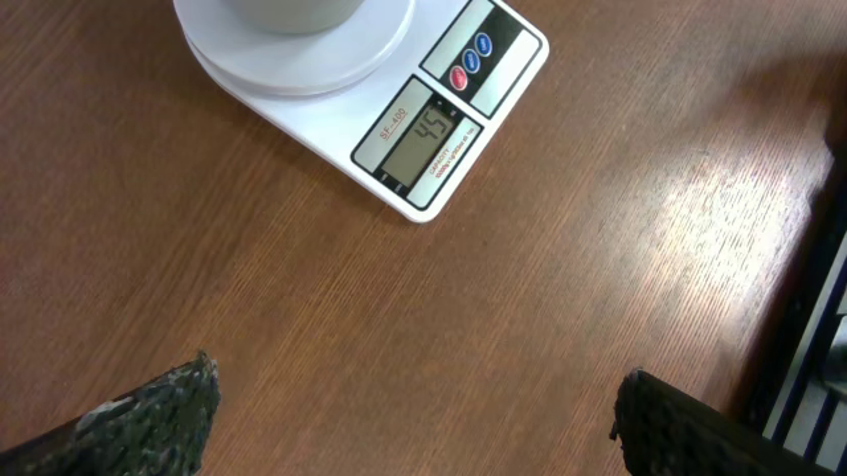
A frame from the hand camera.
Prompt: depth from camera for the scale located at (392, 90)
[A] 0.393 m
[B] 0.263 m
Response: B

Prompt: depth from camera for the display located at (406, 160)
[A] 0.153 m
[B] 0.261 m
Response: B

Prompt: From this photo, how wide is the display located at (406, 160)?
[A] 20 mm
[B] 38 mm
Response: A

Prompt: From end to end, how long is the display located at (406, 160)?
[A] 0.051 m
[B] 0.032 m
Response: A

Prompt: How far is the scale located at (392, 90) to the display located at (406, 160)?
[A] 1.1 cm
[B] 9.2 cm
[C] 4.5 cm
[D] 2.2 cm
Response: C

